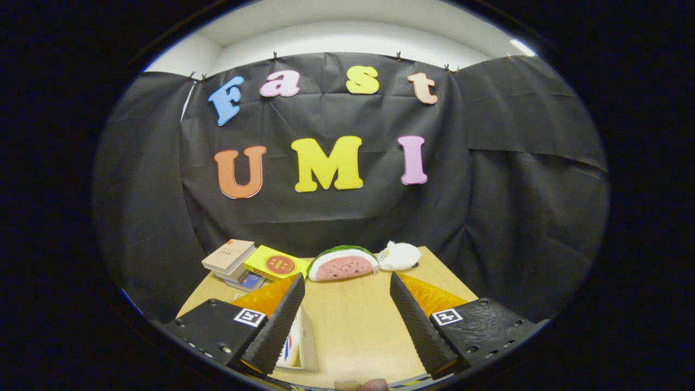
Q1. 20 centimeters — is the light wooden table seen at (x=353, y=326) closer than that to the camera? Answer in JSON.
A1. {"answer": false}

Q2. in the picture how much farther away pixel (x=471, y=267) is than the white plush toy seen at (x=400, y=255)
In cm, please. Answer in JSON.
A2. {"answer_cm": 24.5}

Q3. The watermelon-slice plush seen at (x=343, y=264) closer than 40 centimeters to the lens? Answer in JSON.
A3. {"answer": false}

